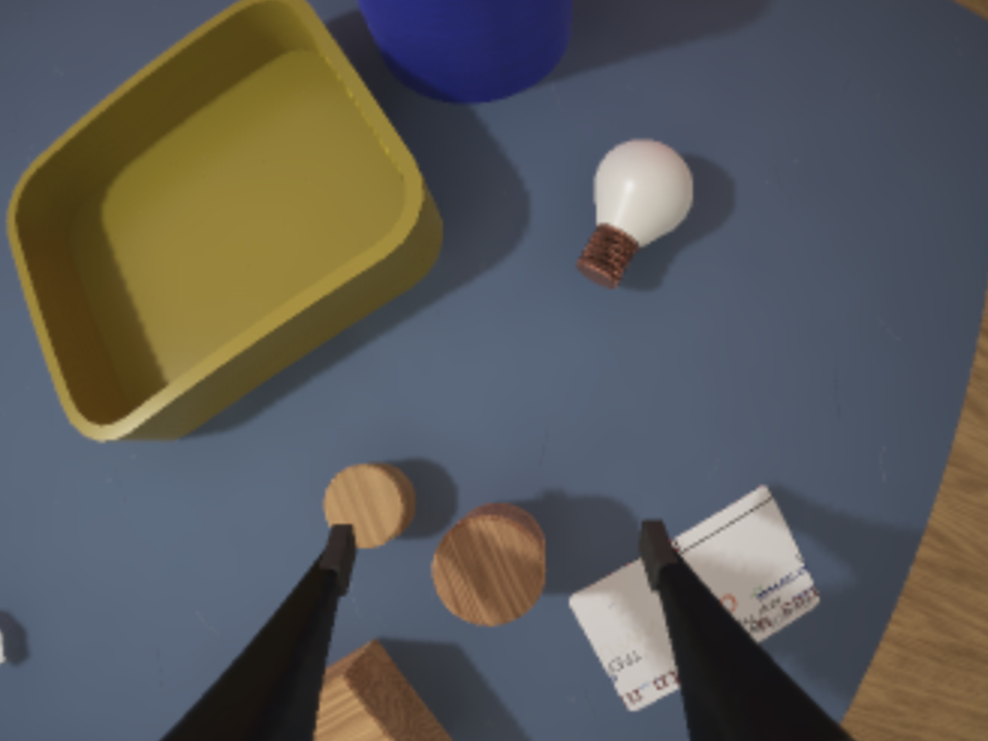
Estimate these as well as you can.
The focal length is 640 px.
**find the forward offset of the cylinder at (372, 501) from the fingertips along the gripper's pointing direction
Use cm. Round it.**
4 centimeters.

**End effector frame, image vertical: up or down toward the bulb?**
Up.

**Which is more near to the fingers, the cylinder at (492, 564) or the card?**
The cylinder.

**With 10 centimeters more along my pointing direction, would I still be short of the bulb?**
No.

